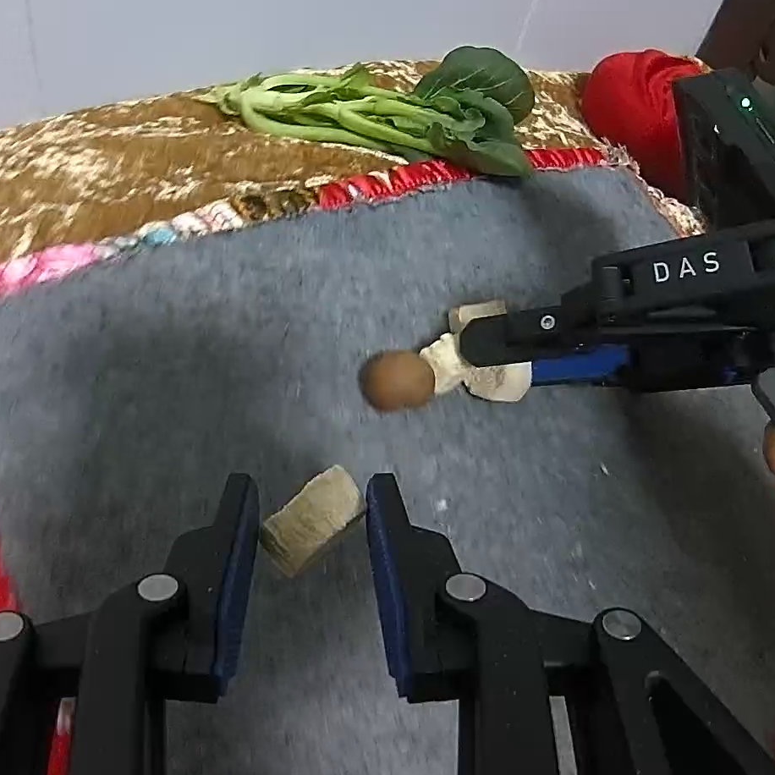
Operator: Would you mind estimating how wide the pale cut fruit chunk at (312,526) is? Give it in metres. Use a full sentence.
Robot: The pale cut fruit chunk at (312,526) has a width of 0.014 m.
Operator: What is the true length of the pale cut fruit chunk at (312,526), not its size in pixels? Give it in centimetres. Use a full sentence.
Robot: Judging from the image, the pale cut fruit chunk at (312,526) is about 2.6 cm long.
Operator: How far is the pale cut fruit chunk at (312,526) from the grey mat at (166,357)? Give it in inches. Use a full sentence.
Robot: distance from the pale cut fruit chunk at (312,526) to the grey mat at (166,357) is roughly 3.7 in
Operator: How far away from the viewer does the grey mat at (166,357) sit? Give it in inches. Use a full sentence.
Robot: From the viewpoint of this photo, the grey mat at (166,357) is 7.2 in away.
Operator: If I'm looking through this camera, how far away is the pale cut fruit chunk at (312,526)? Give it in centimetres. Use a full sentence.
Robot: The distance between the lens and the pale cut fruit chunk at (312,526) is 11.4 cm.
